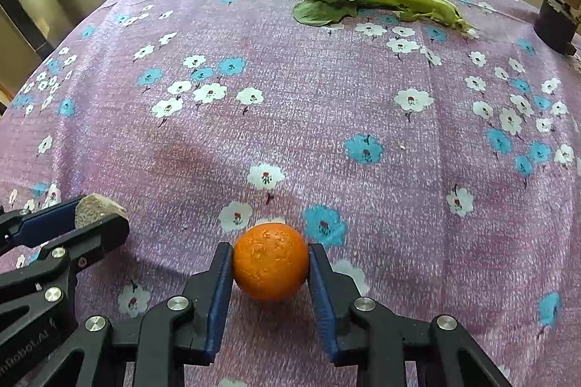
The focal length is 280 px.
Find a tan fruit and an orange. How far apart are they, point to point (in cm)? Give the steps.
Tan fruit: pixel (97, 207), depth ≈ 13.5 cm
Orange: pixel (271, 260), depth ≈ 10.6 cm
Gap in the image plane ≈ 9.8 cm
Depth gap = 13.5 − 10.6 = 2.9 cm
Distance = √(gap in the image plane² + depth gap²) = √(9.8² + 2.9²) = 10.2 cm
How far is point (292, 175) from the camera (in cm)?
16.0
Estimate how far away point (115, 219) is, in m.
0.130
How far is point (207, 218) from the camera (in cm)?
15.9
